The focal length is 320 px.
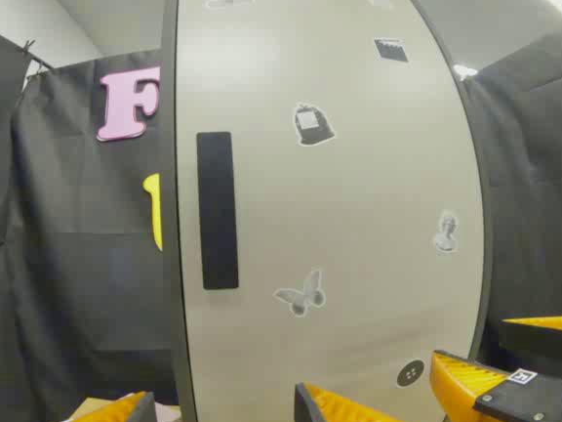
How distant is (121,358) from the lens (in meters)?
0.748

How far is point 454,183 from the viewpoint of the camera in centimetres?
36.1

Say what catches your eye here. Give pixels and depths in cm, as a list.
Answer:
- tall beige cabinet door (334, 226): 31.8 cm

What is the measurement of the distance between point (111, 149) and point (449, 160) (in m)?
0.988

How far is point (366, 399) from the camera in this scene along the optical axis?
1.043ft

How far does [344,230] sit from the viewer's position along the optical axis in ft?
1.051

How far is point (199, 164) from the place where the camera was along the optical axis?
291 mm

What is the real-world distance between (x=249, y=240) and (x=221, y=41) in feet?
0.856

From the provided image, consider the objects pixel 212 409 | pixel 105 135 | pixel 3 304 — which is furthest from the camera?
pixel 105 135

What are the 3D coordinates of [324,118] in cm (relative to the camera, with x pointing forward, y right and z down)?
(32.7, 5.1, -11.3)

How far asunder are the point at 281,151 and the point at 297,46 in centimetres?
16.1

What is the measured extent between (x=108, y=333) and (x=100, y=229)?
1.207ft

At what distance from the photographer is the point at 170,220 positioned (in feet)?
0.933

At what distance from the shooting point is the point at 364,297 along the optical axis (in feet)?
1.051

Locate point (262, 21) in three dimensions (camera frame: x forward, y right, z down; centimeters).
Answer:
(32.7, -0.7, -27.2)

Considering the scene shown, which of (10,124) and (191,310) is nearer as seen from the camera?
(191,310)

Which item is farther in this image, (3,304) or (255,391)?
(3,304)

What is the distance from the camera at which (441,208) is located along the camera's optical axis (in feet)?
1.155
